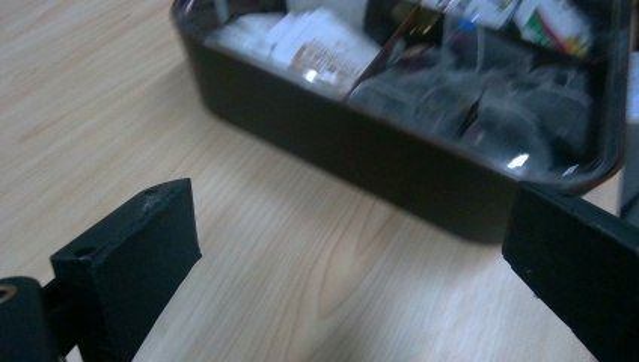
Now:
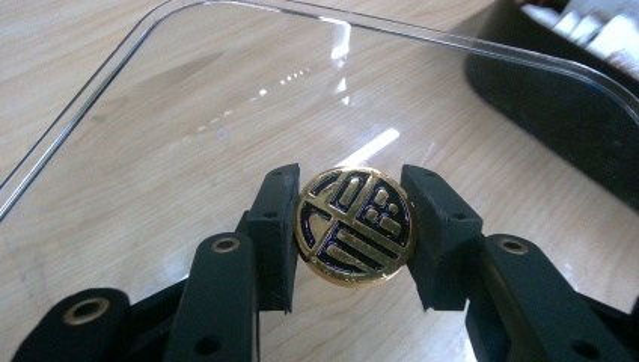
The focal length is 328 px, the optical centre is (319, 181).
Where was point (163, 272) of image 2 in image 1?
out of view
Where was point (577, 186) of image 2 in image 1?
[307, 176]
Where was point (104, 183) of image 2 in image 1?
out of view
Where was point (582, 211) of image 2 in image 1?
[310, 201]
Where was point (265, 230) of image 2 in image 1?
on the gripper
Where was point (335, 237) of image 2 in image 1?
moved
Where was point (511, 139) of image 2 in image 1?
[244, 149]
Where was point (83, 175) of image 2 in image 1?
out of view
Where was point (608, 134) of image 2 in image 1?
[298, 124]
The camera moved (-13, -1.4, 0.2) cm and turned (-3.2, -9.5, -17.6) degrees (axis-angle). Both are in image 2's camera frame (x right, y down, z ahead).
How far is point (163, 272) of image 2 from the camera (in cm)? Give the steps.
In image 1: out of view, so can't triangulate
Estimated depth: about 16.2 cm
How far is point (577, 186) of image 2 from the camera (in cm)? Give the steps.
In image 1: (307, 176)
Lens distortion: small
Corrected for the turn = (307, 176) rotated by (3.2, 9.5, 17.6) degrees = (366, 163)
Shift in x = 366 - 577 = -211 px
Pixels from centre = 366 - 319 = 47 px
Depth = (focal length * move right - pixels from centre * move ahead) / shift = (328 * (-13) - 47 * 0.2) / (-211) = (-4264 - 9.4) / (-211) = -4273.4 / (-211) = 20.3 cm
